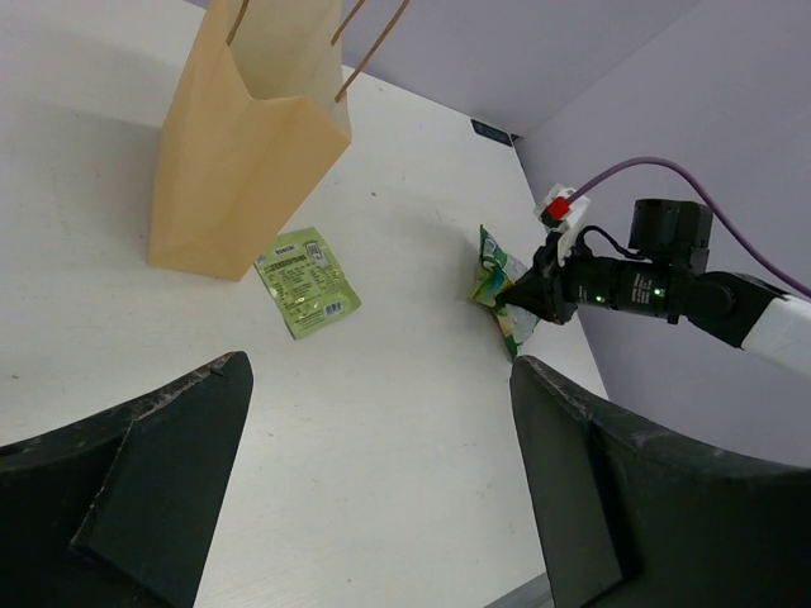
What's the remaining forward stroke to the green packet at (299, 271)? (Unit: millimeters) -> 266 millimeters
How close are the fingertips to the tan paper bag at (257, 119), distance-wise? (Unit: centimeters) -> 20.6 centimeters
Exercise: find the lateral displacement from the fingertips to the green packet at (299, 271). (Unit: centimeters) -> Left: 9.4 centimeters
